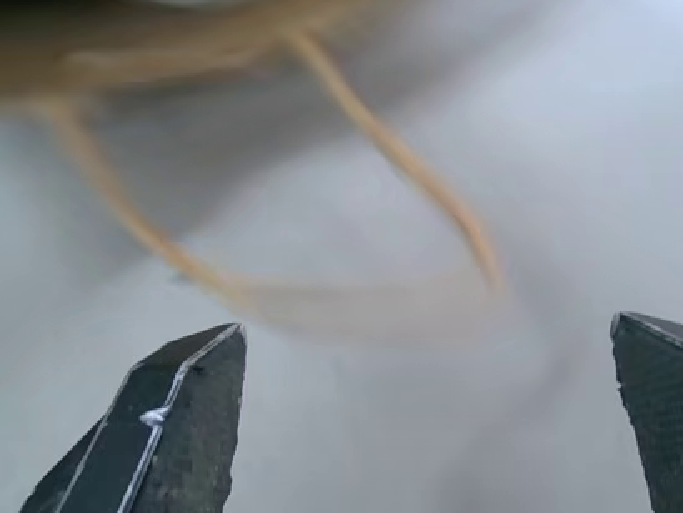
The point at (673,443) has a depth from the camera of 8.1 cm.
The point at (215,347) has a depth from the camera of 8.8 cm.
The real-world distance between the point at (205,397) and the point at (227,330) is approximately 1.4 cm.
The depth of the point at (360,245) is 18.4 cm.
